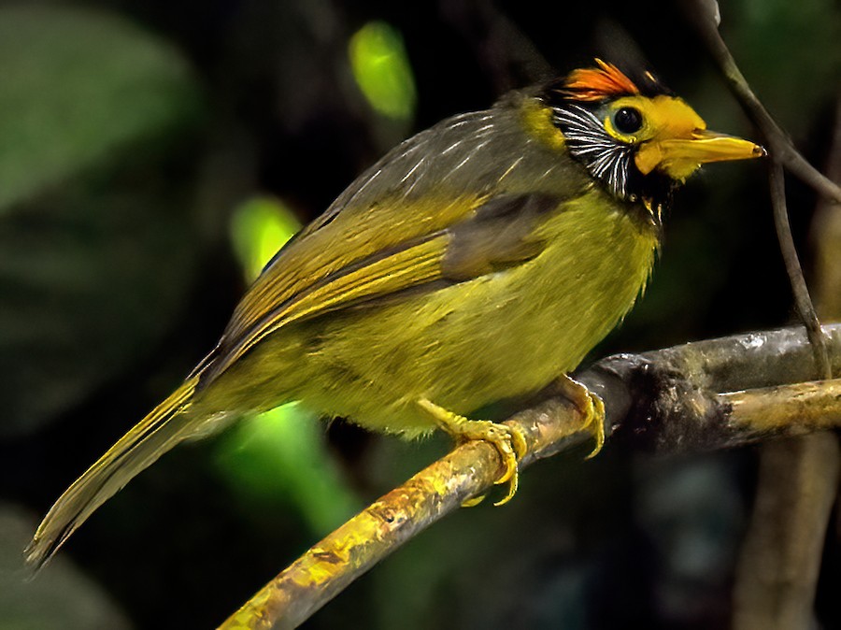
Prompt: How far does the camera sit from the perched bird located at <442, 279>? Use cm.
Response: Roughly 30.3 centimeters.

Prompt: What's the depth to the spot at pixel <261, 39>? Use cm.
Response: Roughly 31.7 centimeters from the viewpoint.

Prompt: What's the depth of the spot at pixel <622, 95> in this frame? Use cm.
Response: I'd estimate 30.8 centimeters.

Prompt: How far are the spot at pixel <592, 221> and the perched bird located at <442, 279> from each other? Use cm.
Response: Around 3.0 centimeters, point to point.

Prompt: How much distance separates the camera from the spot at pixel <8, 341>? Use cm.
Response: Roughly 29.9 centimeters from the viewpoint.

